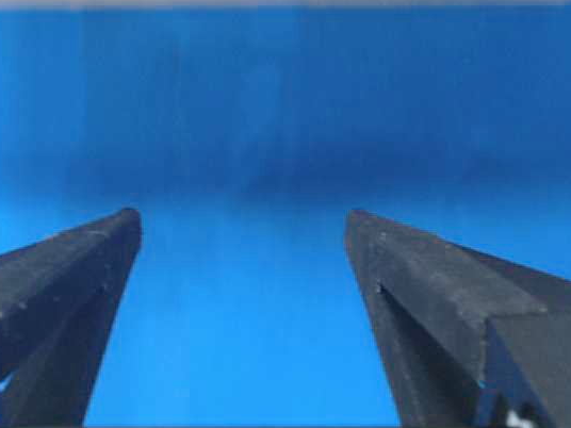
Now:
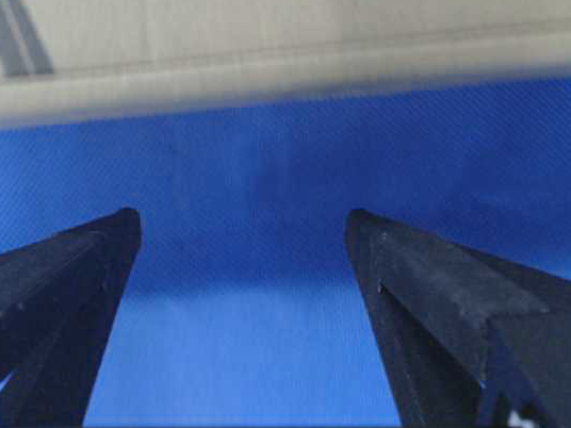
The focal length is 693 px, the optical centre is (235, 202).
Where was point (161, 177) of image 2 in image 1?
[162, 92]
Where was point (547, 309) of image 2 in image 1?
on the gripper
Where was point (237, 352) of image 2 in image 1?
[219, 276]
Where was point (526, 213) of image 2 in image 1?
[515, 165]
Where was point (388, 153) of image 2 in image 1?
[390, 92]
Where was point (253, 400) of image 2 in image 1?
[230, 325]
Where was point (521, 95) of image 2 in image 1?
[524, 48]
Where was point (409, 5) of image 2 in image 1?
out of view
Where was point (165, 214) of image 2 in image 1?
[162, 130]
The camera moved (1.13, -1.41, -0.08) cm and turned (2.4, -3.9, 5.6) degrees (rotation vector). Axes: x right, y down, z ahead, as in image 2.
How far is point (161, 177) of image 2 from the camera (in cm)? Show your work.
Match in image 1: (162, 92)
Lens distortion: small
Without the rotation = (162, 92) rotated by (-2.4, 3.9, -5.6) degrees = (201, 127)
Parallax in y = 127 - 177 = -50 px
Pixels from centre = 127 - 202 = -75 px
Depth = (focal length * move down - pixels from centre * move ahead) / parallax = (693 * (-1.41) - (-75) * (-0.08)) / (-50) = (-977.13 - 6) / (-50) = -983.13 / (-50) = 19.7 cm
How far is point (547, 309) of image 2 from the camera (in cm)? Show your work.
Match in image 1: it moves with the camera, so can't triangulate
Depth by eye ≈ 8.7 cm
